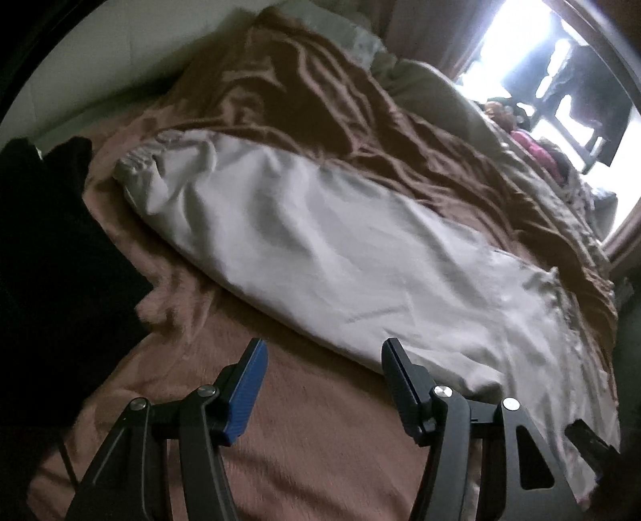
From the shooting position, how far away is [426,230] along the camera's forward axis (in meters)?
0.286

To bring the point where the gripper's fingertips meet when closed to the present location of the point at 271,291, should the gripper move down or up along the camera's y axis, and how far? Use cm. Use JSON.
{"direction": "up", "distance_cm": 2.6}

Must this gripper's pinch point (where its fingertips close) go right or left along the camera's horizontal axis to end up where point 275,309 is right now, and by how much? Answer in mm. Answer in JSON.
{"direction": "left", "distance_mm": 30}

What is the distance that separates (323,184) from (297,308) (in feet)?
0.569

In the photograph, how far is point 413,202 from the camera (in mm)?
322

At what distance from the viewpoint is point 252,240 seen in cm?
18.6

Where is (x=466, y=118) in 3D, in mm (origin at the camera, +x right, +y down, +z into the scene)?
(470, -518, 574)

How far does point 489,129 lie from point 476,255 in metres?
0.689

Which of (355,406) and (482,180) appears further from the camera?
(482,180)

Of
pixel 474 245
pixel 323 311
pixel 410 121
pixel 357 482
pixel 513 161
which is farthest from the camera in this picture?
pixel 513 161

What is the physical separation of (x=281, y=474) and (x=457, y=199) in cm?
50.0

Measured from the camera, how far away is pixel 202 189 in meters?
0.190

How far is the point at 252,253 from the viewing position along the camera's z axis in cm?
17.9

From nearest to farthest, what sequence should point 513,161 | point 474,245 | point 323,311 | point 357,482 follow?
1. point 357,482
2. point 323,311
3. point 474,245
4. point 513,161

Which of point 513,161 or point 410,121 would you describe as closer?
point 410,121

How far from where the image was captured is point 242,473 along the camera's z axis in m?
0.098

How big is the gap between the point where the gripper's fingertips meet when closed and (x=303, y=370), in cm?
3.2

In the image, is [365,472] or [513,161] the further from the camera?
[513,161]

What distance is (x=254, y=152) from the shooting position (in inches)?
10.35

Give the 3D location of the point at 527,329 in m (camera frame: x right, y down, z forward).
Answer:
(0.297, 0.074, 0.261)

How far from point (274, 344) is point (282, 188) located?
0.161m

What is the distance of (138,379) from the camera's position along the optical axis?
0.351 ft

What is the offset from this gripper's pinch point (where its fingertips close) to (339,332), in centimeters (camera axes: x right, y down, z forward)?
(1.2, 0.1, 3.3)

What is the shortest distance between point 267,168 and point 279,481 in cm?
28.2

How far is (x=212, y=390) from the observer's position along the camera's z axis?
0.070 metres

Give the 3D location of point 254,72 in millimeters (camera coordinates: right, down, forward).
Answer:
(-117, -362, 313)

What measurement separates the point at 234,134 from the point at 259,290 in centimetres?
25.3
